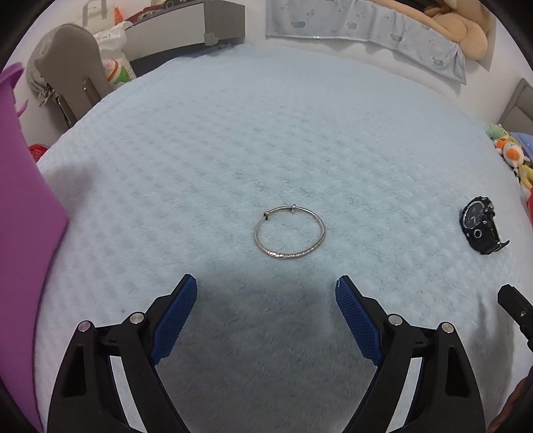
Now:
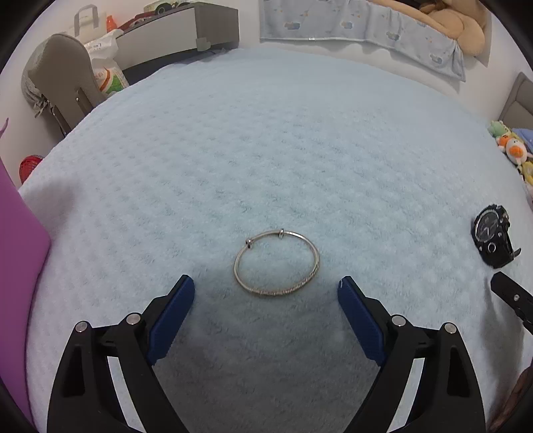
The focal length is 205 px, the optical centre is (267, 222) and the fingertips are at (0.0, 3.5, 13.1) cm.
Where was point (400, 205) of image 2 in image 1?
[393, 191]
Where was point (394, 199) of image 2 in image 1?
[388, 186]
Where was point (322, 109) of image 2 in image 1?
[327, 107]
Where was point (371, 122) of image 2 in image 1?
[370, 121]
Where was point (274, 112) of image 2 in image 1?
[283, 108]
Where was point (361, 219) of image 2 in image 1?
[359, 200]
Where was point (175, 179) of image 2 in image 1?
[197, 162]
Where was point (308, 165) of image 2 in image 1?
[315, 155]
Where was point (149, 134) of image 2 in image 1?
[166, 123]
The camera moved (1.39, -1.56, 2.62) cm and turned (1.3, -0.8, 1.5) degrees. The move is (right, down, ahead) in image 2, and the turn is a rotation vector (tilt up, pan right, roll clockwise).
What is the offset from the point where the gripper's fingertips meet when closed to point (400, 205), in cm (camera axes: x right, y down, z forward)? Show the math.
Match in image 1: (393, 191)
Lens distortion: too large to triangulate
Depth by eye ≈ 15.6 cm
Right of the camera ≈ 12.0 cm
Down from the camera ≈ -1.6 cm
Offset = (right, down, depth) - fingertips = (12.0, -1.6, 15.6) - (0.0, 3.5, 13.1) = (12.0, -5.1, 2.5) cm
Would closing now pinch that exact spot? no
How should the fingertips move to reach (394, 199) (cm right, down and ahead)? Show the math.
Match in image 1: (388, 186)
Lens distortion: too large to triangulate
Depth by eye ≈ 16.0 cm
Right of the camera ≈ 11.7 cm
Down from the camera ≈ -2.1 cm
Offset = (right, down, depth) - fingertips = (11.7, -2.1, 16.0) - (0.0, 3.5, 13.1) = (11.7, -5.6, 2.9) cm
Would closing now pinch that exact spot? no
